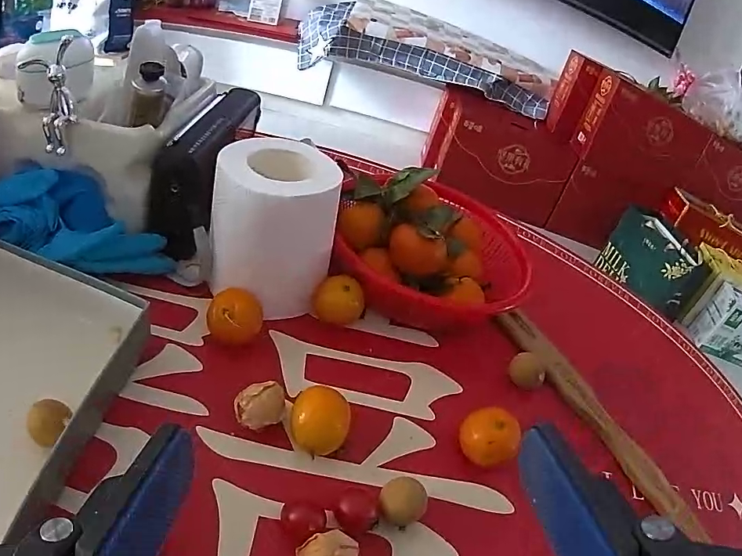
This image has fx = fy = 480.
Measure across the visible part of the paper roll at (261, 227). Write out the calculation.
Real size ≈ 7.7 cm
Edge pixels: (211, 220), (332, 237)
Size in the image = √((332 - 211)² + (237 - 220)²) = 122 px
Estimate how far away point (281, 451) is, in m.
0.255
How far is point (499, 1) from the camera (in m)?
1.498
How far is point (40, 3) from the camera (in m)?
1.385
